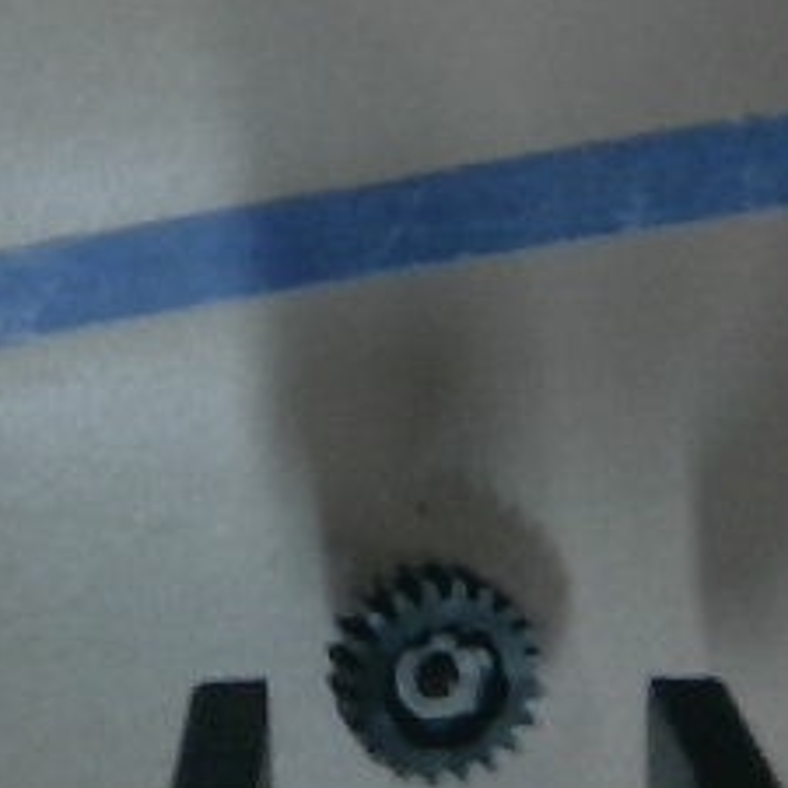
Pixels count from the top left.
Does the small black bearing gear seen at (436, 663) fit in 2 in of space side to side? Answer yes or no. yes
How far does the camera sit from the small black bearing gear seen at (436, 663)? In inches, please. 7.0 in
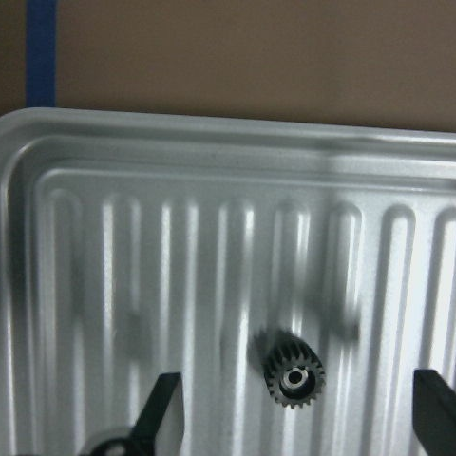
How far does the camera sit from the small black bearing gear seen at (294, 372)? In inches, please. 6.3 in
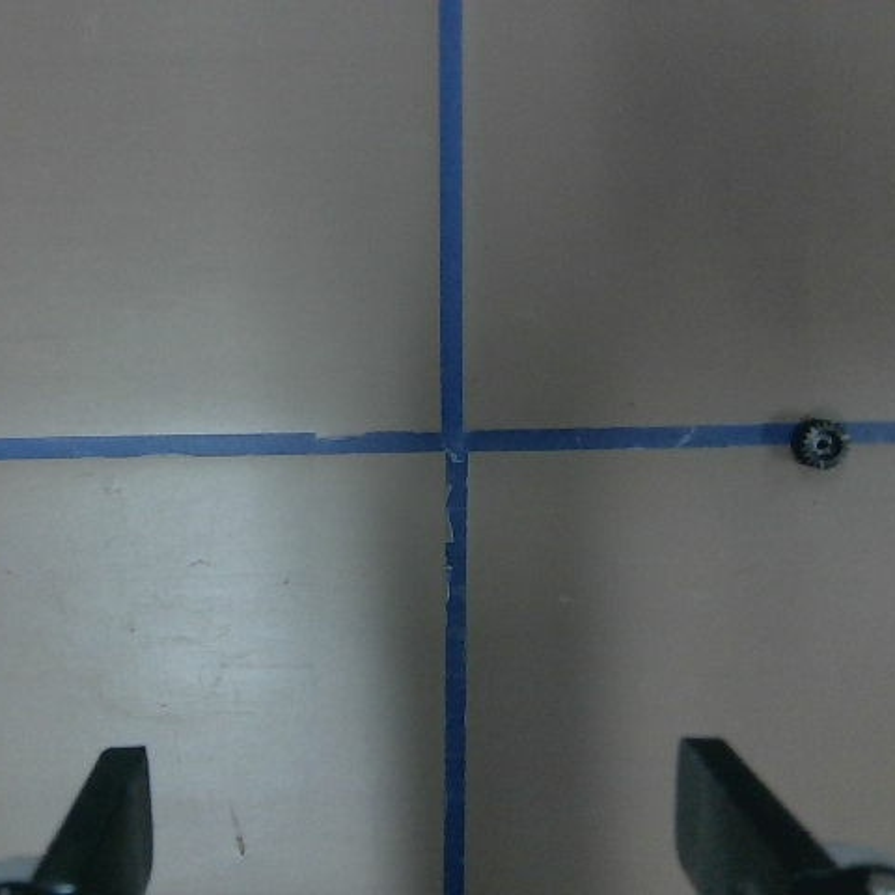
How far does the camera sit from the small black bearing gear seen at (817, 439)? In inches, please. 15.0 in
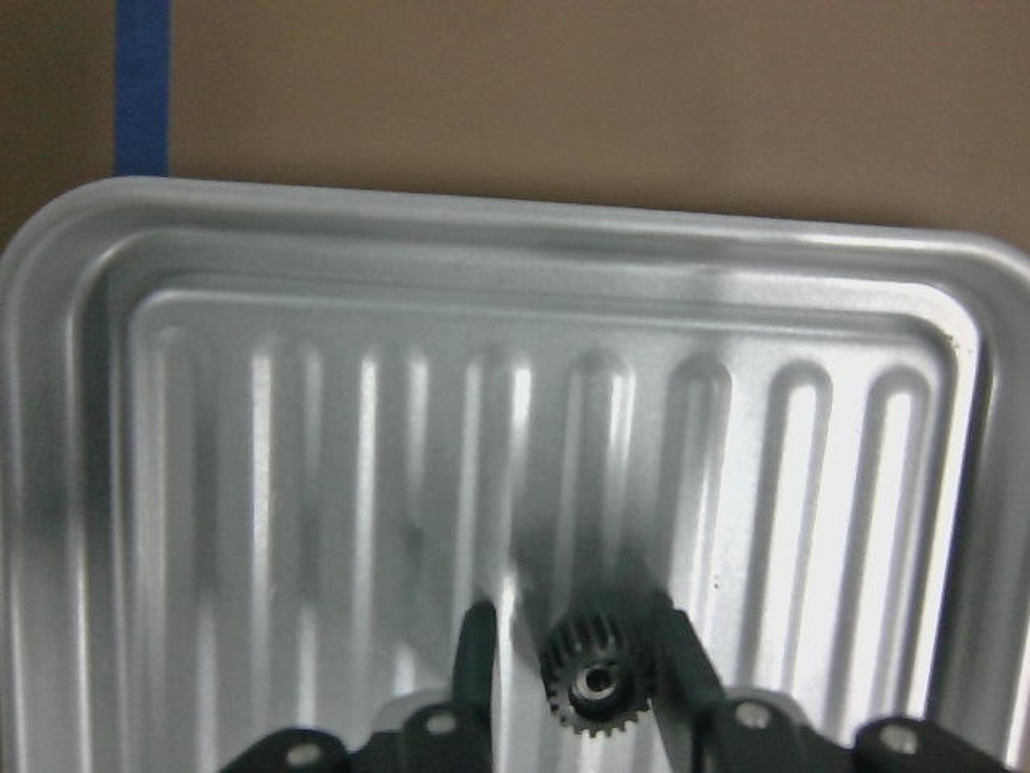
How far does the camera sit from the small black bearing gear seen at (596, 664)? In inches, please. 5.6 in
